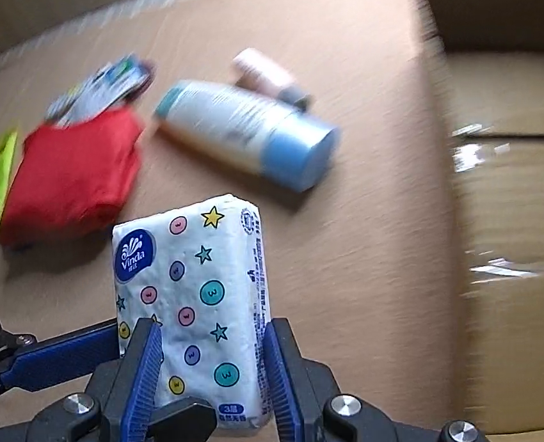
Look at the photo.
Q1. What depth does the camera see the small pink tube seen at <264, 72> at?
A1. 26.6 cm

Q2. What's the range from the camera to the colourful packet seen at <101, 85>?
A2. 33.4 cm

Q3. Compute the depth difference, the blue cap seen at <301, 150> minus the pack seen at <203, 277>.
A3. 10.5 cm

Q4. Please report the distance between the lens and the red folded cloth seen at <73, 181>.
A4. 24.6 cm

Q5. Need depth of the spot at <56, 303> from the camera.
A5. 26.2 cm

Q6. How far from the camera would you say the spot at <13, 15> is?
A6. 45.4 cm

